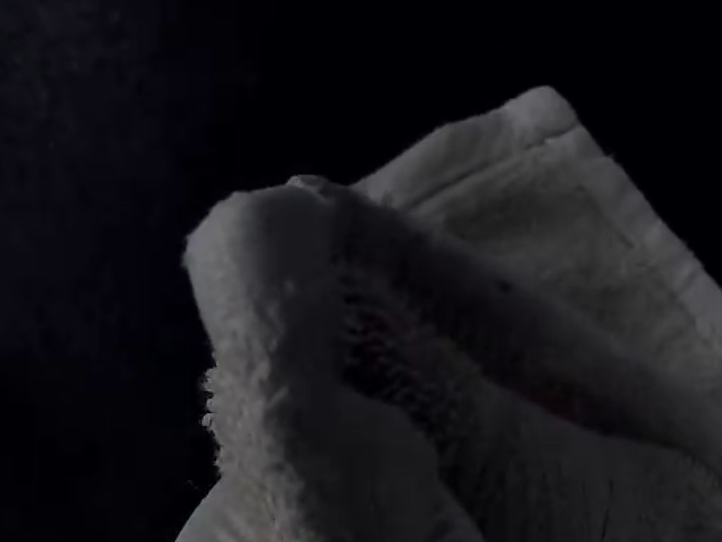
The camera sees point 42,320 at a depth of 28.2 cm.
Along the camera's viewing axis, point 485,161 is 22.1 cm out.
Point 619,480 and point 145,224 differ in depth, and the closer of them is point 619,480.
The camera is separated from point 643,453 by 15.4 cm.
